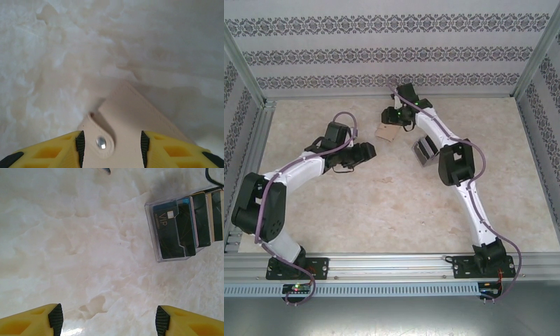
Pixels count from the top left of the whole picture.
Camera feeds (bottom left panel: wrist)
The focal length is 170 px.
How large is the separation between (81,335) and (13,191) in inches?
6.88

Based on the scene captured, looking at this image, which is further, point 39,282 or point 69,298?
point 69,298

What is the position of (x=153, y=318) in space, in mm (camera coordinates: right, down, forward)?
(74, 121, 303)

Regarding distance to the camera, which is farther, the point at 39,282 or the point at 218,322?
the point at 39,282

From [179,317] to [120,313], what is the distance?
0.183 m

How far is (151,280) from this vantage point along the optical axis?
0.967 ft

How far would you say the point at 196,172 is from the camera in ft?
1.308

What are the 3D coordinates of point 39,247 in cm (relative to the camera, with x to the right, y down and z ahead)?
(-7.3, -0.4, 16.6)

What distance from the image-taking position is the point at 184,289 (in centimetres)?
37.8

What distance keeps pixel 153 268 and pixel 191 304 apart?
0.195 metres

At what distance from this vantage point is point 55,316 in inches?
3.26

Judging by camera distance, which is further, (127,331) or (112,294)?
(127,331)

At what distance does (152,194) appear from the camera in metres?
0.285

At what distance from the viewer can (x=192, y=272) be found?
1.331ft

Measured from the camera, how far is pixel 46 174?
16.7 centimetres

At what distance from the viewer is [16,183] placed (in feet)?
0.490

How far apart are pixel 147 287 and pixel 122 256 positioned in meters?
0.084
